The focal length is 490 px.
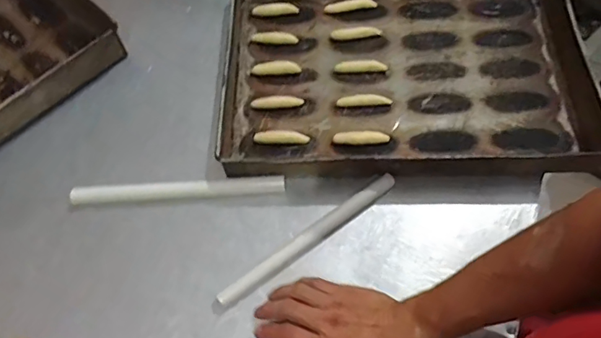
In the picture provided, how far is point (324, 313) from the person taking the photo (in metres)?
0.548

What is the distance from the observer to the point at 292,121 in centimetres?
71.2

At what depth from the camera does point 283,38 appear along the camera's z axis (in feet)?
2.536

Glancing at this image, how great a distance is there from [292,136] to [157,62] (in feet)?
0.823

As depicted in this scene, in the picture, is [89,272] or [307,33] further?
[307,33]

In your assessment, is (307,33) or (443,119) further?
(307,33)

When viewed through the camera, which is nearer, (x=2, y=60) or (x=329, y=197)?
(x=329, y=197)

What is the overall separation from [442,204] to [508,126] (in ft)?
0.520

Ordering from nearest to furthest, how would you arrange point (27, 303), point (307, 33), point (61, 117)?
1. point (27, 303)
2. point (61, 117)
3. point (307, 33)

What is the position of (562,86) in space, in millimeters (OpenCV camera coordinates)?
(372, -117, 702)

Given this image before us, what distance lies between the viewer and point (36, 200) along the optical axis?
2.262 feet

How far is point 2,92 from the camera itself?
2.477ft

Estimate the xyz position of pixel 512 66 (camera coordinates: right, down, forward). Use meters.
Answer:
(0.321, -0.155, 0.749)

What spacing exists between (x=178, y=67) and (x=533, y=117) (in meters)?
0.533

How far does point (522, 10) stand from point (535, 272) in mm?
517

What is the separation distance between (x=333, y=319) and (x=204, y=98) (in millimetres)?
398

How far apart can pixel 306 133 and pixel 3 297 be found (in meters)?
0.452

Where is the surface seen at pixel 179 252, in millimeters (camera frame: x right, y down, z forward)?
(-156, 108, 640)

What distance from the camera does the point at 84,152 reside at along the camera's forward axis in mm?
709

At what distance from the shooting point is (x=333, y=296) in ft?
1.846

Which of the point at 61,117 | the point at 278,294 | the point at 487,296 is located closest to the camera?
the point at 487,296

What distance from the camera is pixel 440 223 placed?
0.639 metres

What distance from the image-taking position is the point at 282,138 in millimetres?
702
